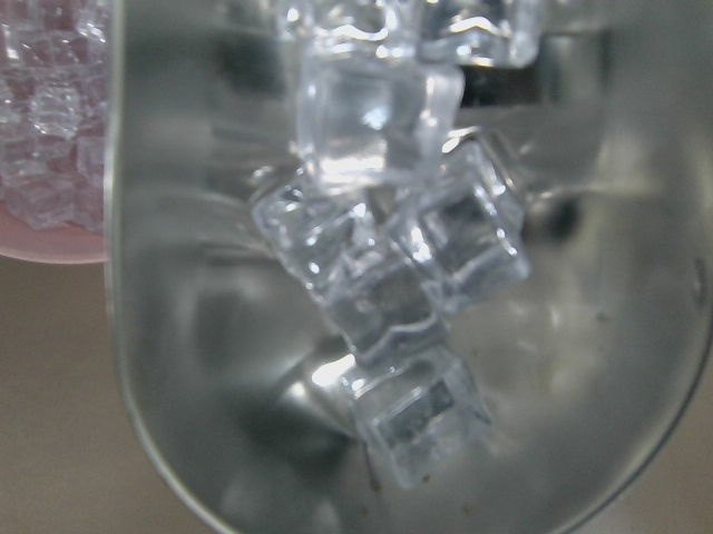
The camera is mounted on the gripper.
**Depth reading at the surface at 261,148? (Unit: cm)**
22 centimetres

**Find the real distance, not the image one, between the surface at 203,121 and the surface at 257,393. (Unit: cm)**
12 centimetres

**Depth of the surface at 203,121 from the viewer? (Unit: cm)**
21 centimetres

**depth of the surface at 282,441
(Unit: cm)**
22 centimetres

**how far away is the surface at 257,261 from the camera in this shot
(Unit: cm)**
23 centimetres

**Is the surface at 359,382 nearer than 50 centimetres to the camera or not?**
yes

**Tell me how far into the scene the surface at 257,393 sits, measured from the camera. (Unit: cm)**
22 centimetres

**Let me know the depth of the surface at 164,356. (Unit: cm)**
20 centimetres

